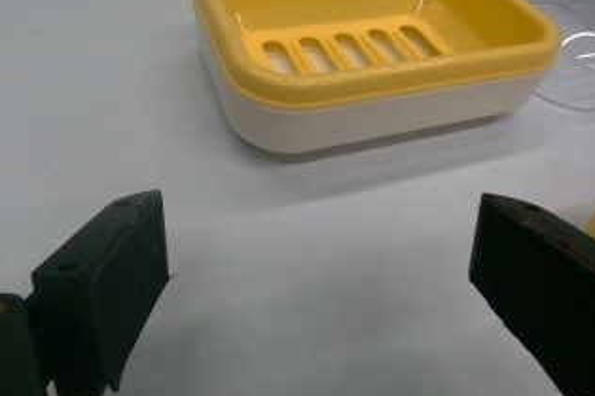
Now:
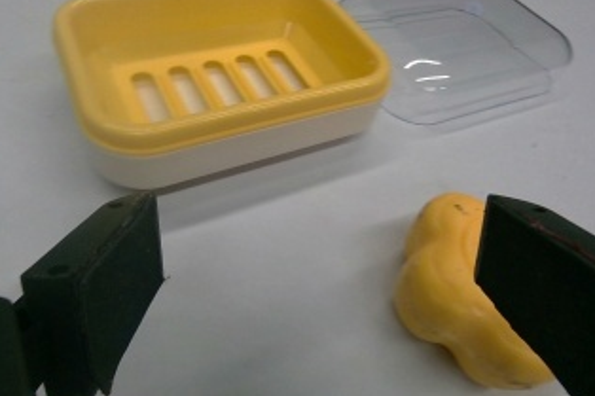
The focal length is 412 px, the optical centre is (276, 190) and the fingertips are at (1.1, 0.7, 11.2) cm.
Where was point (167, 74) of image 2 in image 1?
[299, 44]
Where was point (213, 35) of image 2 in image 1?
[345, 7]
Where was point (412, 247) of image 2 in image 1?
out of view
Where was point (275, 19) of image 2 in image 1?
out of view
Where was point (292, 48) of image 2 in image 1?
[426, 23]
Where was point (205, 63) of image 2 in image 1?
[336, 35]
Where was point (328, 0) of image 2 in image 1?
out of view
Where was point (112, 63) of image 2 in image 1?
[245, 30]
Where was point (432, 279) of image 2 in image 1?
out of view
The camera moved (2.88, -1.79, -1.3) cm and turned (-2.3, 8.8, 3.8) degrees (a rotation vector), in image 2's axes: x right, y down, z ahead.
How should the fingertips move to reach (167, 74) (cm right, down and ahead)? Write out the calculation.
In image 1: (299, 44)
Lens distortion: small
Corrected for the turn = (299, 44) rotated by (2.3, -8.8, -3.8) degrees = (225, 25)
Parallax in x = 225 − 167 = 58 px
Pixels from centre = 225 − 276 = -51 px
Depth = (focal length × move right − pixels from centre × move ahead) / parallax = (412 × 2.88 − (-51) × (-1.3)) / 58 = (1186.56 − 66.3) / 58 = 1120.26 / 58 = 19.3 cm
Right of the camera = (x − centre x) × depth / focal length = (167 − 276) × 19.3 / 412 = -5.1 cm
Down from the camera = (y − centre y) × depth / focal length = (74 − 190) × 19.3 / 412 = -5.4 cm
Offset = (right, down, depth) − fingertips = (-5.1, -5.4, 19.3) − (1.1, 0.7, 11.2) = (-6.2, -6.1, 8.1) cm
Would the fingertips close on that exact spot? no
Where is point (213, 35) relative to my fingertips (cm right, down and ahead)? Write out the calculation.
In image 1: (345, 7)
Lens distortion: small
Corrected for the turn = (345, 7) rotated by (2.3, -8.8, -3.8) degrees = (269, -13)
Parallax in x = 269 − 213 = 56 px
Pixels from centre = 269 − 276 = -7 px
Depth = (focal length × move right − pixels from centre × move ahead) / parallax = (412 × 2.88 − (-7) × (-1.3)) / 56 = (1186.56 − 9.1) / 56 = 1177.46 / 56 = 21.0 cm
Right of the camera = (x − centre x) × depth / focal length = (213 − 276) × 21.0 / 412 = -3.2 cm
Down from the camera = (y − centre y) × depth / focal length = (35 − 190) × 21.0 / 412 = -7.9 cm
Offset = (right, down, depth) − fingertips = (-3.2, -7.9, 21.0) − (1.1, 0.7, 11.2) = (-4.3, -8.6, 9.8) cm
Would the fingertips close on that exact spot? no
